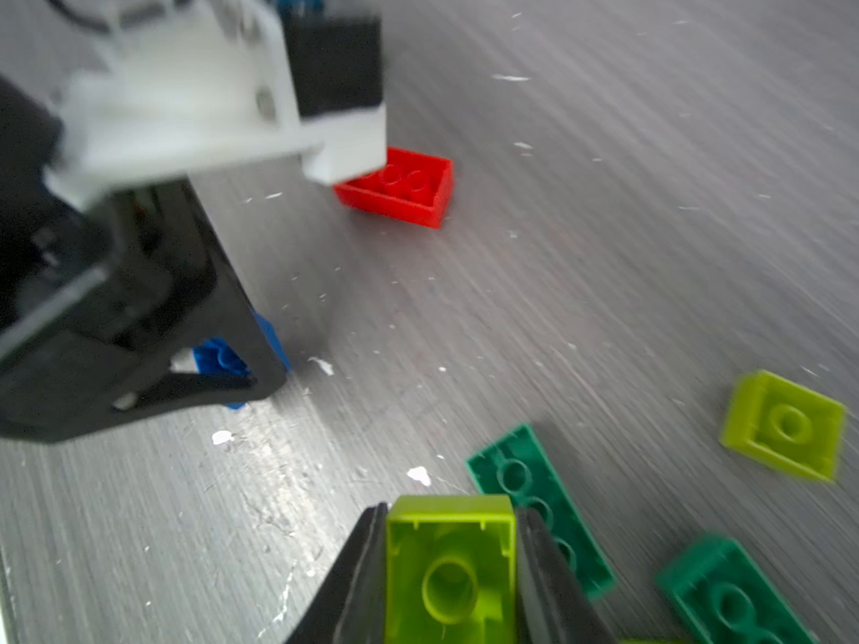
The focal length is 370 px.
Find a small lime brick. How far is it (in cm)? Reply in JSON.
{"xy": [782, 420], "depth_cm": 15.8}
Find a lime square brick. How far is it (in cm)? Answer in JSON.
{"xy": [449, 554], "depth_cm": 8.4}
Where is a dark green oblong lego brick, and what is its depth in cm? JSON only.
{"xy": [512, 469], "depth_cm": 16.1}
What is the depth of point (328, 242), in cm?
22.8
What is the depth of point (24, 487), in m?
0.197
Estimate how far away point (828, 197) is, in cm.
20.9
